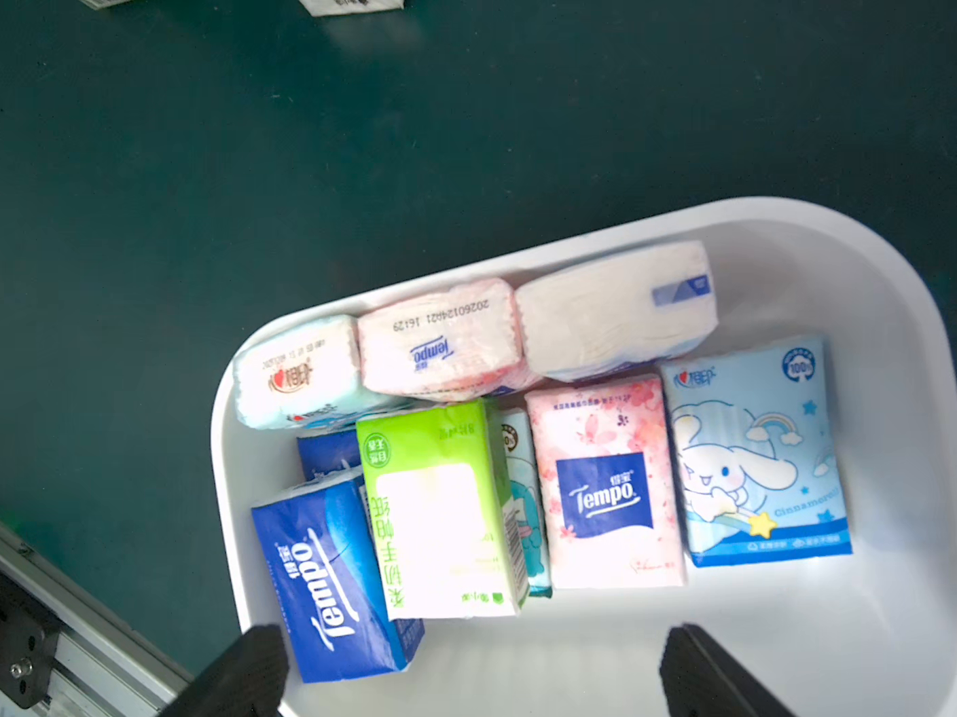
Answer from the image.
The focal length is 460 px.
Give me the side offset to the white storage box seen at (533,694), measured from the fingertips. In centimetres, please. 2.8 centimetres to the right
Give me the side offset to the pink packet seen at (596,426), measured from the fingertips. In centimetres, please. 5.0 centimetres to the right
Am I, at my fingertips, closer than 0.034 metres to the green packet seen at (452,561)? no
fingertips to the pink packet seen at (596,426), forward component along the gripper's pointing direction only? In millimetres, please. 94 millimetres
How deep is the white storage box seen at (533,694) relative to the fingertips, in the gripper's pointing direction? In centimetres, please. 6.1 centimetres
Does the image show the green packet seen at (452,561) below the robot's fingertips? no
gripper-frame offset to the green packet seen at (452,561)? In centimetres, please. 0.6 centimetres to the left, 3.5 centimetres down, 6.3 centimetres forward
